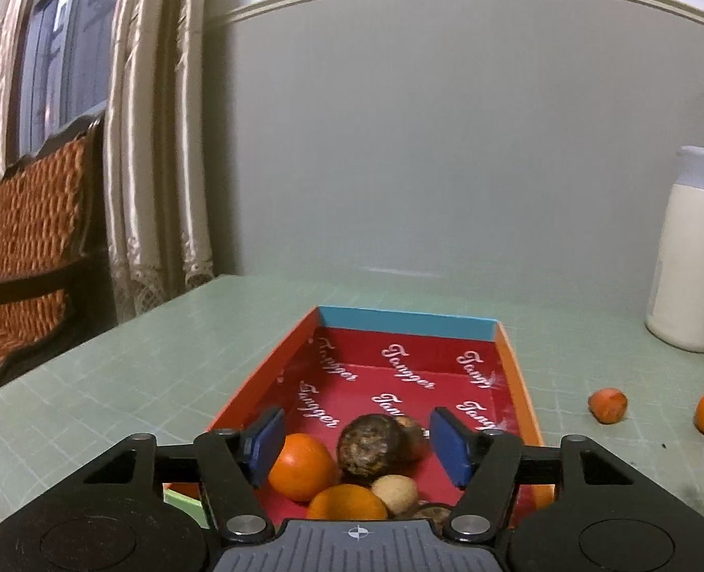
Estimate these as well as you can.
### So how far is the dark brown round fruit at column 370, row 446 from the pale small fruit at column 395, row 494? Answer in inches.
1.3

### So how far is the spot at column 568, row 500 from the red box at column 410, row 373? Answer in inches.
11.3

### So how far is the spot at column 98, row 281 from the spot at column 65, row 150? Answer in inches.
15.1

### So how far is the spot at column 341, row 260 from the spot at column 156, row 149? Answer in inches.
16.4

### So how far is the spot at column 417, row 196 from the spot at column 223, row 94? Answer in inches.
17.5

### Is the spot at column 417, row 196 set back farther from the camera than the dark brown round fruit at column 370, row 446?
Yes.

